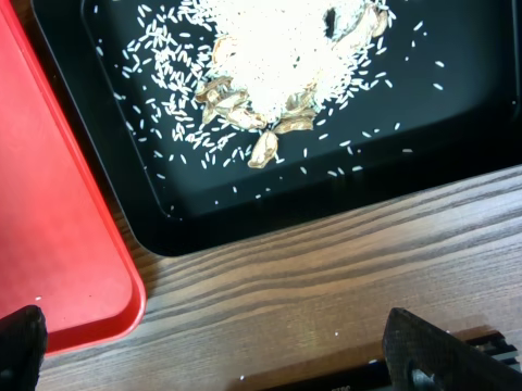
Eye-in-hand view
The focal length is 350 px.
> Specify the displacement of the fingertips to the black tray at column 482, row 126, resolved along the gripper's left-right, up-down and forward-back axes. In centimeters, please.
17.2 cm to the right, then 1.8 cm up, then 15.3 cm forward
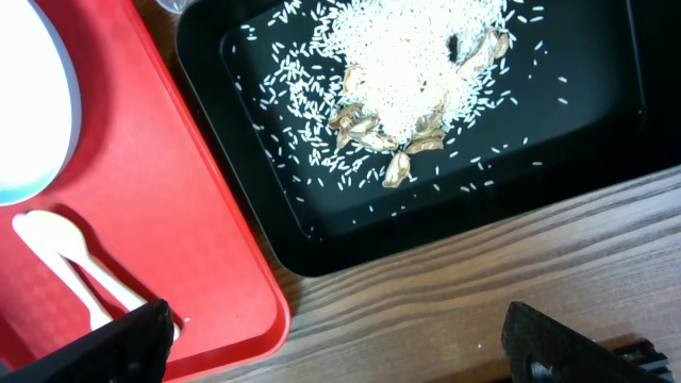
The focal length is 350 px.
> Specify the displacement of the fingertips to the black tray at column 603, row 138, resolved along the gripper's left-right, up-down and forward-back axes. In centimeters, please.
17.5 cm to the right, then 0.9 cm up, then 14.9 cm forward
